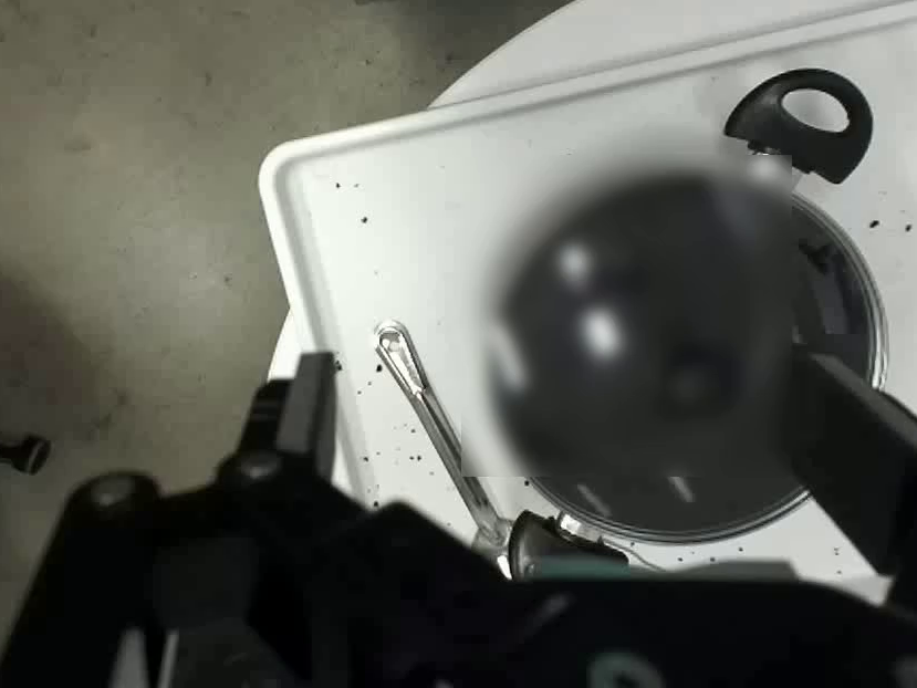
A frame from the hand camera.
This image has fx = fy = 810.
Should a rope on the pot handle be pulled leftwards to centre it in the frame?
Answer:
Yes.
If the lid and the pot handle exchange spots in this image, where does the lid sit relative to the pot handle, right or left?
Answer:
Right.
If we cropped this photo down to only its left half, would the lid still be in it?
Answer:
No.
